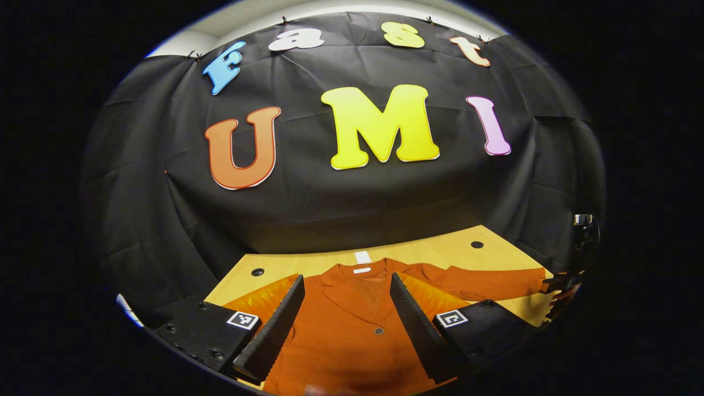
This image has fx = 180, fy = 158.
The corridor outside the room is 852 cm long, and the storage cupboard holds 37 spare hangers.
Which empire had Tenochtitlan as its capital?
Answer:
The Aztec Empire
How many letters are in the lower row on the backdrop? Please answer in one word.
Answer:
Three
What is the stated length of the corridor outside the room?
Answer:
852 cm
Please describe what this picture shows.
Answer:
A fisheye view shows a gripper over a rust-orange garment laid on a wooden table, with colourful letters on a black cloth backdrop behind it.
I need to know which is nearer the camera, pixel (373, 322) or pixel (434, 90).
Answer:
Pixel (373, 322).
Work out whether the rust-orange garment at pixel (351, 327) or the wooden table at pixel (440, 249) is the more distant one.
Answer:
The wooden table.
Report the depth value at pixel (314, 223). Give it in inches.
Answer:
Around 22.2 in.
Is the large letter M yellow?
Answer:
Yes, the large letter M is yellow.
